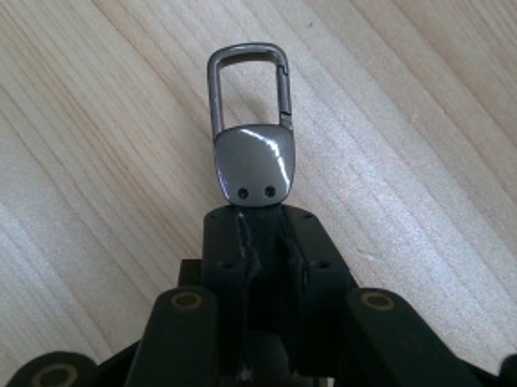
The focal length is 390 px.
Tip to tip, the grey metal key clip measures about four centimetres.
